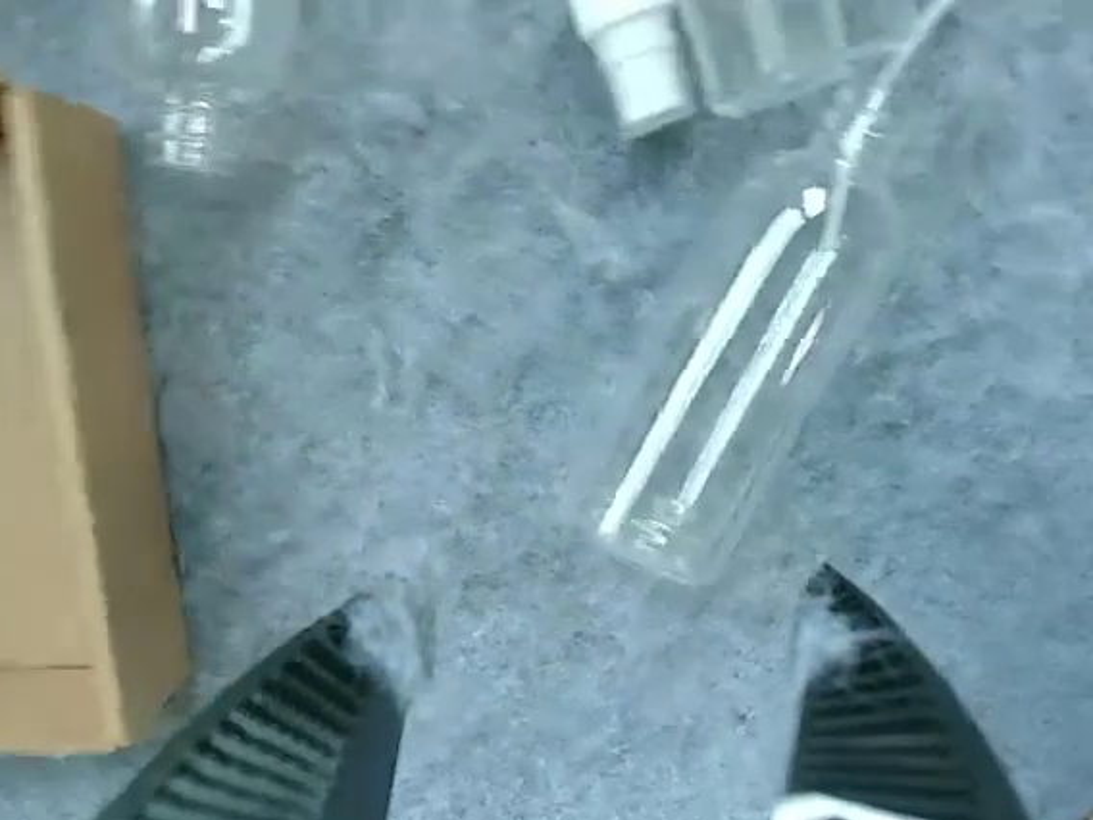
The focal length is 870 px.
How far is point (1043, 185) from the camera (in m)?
0.20
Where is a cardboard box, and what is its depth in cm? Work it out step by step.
Location: (64, 385)
Edge pixels: (25, 89), (25, 751)
Span in pixels = 751 - 89 = 662 px
Actual span ≈ 15.5 cm
Depth = focal length × actual span / span in pixels = 870 × 15.5 / 662 = 20.4 cm
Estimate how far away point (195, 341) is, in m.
0.23
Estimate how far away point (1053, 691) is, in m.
0.22
